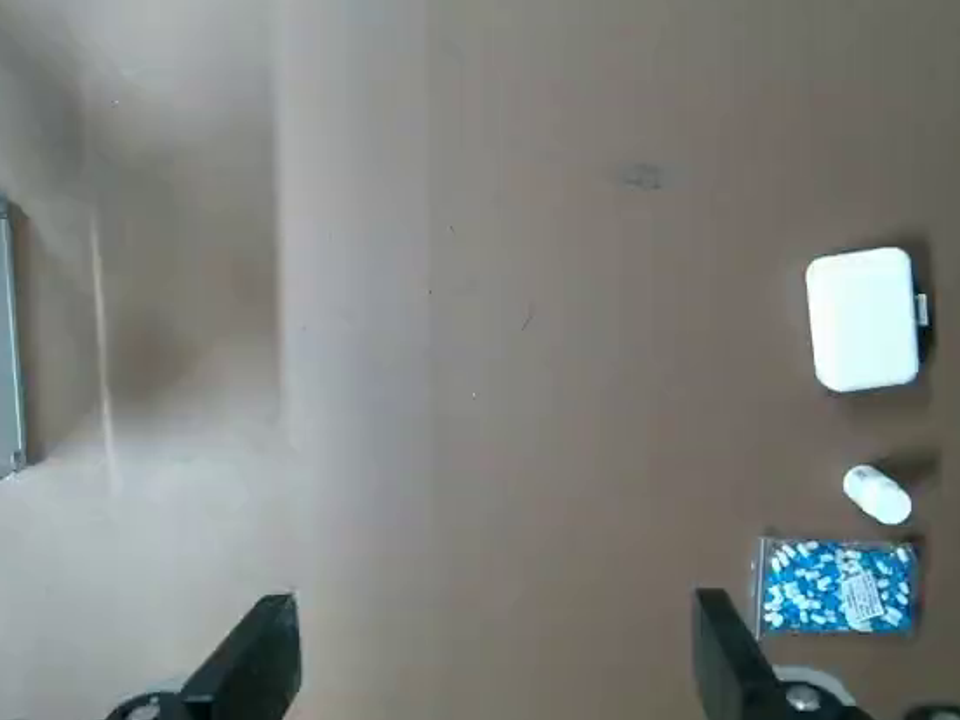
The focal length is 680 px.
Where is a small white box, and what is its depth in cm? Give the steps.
Pixel: (858, 289)
Edges: (855, 253), (872, 387)
Size in the image = √((872 − 855)² + (387 − 253)²) = 135 px
Actual size ≈ 10.6 cm
Distance = focal length × actual size ÷ size in the image = 680 × 10.6 ÷ 135 = 53.4 cm
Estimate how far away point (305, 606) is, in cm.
61.3
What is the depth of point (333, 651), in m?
0.62
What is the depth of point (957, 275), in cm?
54.5
